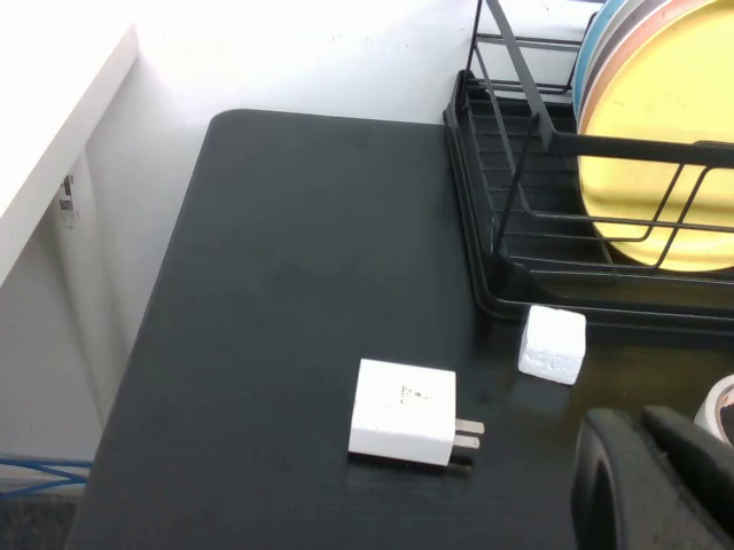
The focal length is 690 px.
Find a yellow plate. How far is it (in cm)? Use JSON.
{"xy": [671, 94], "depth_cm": 45.4}
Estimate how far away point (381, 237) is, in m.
0.54
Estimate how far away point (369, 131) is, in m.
0.68
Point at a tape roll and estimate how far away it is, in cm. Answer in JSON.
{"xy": [719, 398], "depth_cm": 40.5}
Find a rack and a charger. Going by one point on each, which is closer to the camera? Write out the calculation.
Rack: at (536, 249), depth ≈ 51.5 cm
Charger: at (404, 415), depth ≈ 36.2 cm
Compare the depths: 36.2 < 51.5
Closer: charger
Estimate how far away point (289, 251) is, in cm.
51.4
